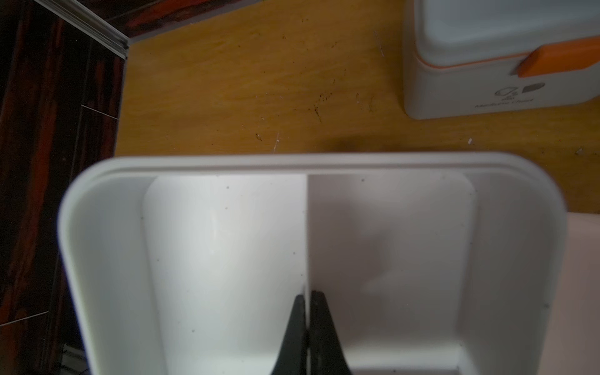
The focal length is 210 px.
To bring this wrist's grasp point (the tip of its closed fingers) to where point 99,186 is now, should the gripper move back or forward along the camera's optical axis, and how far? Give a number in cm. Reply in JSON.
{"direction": "back", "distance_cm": 2.9}

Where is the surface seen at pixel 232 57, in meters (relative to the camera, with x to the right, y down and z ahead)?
(-0.150, -0.250, 0.439)

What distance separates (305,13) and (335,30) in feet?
0.249

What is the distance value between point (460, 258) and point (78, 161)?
76.0 centimetres

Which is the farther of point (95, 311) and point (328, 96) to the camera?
point (328, 96)

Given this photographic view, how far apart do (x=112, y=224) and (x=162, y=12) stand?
0.652m

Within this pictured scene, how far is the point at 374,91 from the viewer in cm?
33.5

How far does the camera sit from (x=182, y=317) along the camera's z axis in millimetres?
96

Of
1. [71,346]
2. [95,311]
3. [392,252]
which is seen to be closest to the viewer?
[95,311]

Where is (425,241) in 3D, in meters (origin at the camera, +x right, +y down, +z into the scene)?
(0.053, 0.023, 0.092)

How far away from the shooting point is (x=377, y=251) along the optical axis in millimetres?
93

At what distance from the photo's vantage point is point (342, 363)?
0.201ft

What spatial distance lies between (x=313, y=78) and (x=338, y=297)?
1.168ft

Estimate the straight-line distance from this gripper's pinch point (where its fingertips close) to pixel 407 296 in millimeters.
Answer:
47

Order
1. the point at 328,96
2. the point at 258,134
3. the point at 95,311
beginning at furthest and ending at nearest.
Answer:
the point at 258,134
the point at 328,96
the point at 95,311

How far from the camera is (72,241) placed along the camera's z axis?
6.3 cm

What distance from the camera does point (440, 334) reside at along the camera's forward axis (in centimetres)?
9.9

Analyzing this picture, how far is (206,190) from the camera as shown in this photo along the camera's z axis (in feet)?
0.293

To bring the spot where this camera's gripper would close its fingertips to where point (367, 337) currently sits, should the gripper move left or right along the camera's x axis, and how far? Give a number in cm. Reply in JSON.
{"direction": "right", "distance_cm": 2.9}

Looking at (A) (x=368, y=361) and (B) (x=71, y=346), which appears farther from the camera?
(B) (x=71, y=346)

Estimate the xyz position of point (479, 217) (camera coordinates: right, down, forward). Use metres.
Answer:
(0.072, 0.012, 0.086)

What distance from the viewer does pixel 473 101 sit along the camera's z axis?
24.9 centimetres

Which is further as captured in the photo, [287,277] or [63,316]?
[63,316]

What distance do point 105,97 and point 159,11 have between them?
0.262 m

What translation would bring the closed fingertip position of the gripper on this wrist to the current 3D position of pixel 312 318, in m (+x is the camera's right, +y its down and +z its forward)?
(0.003, -0.004, -0.015)

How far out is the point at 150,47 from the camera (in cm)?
52.9

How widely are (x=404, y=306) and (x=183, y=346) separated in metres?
0.105
